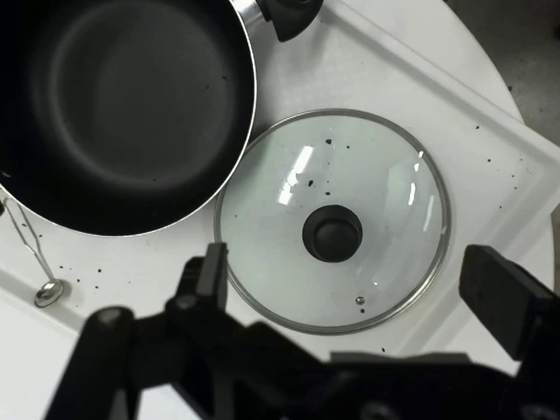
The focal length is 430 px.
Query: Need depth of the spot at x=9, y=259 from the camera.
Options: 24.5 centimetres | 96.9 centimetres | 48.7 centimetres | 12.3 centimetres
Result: 48.7 centimetres
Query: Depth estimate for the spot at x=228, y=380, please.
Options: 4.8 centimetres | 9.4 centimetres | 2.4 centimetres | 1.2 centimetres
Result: 9.4 centimetres
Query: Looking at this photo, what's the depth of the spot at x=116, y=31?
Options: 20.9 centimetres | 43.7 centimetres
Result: 43.7 centimetres
